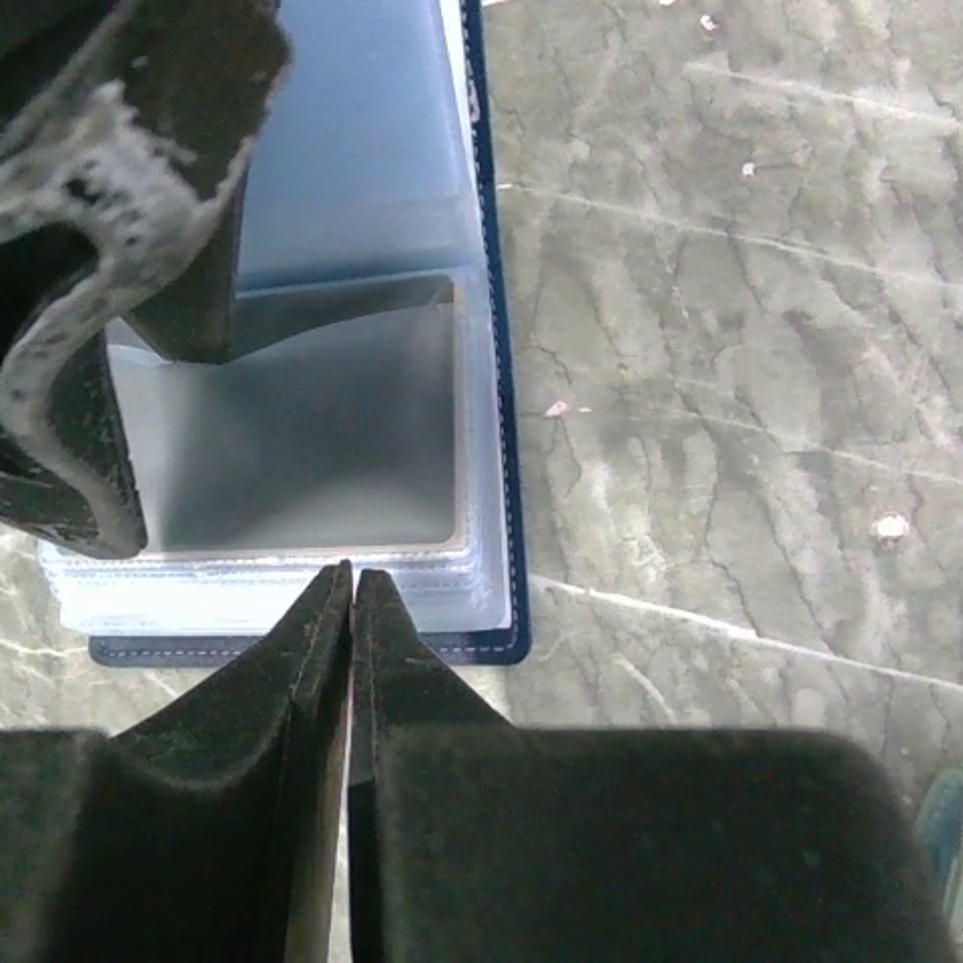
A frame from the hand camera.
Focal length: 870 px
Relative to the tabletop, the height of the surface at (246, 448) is 2.7 centimeters.
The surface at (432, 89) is 1.7 centimeters above the tabletop.
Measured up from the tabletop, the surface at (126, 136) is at 14.2 centimeters.
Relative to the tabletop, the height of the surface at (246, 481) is 2.9 centimeters.
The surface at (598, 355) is 0.0 centimeters above the tabletop.
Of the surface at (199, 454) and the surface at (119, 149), the surface at (119, 149) is higher.
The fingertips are 4.6 centimeters off the tabletop.
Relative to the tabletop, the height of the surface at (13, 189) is 14.3 centimeters.
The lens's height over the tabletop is 18.5 centimeters.
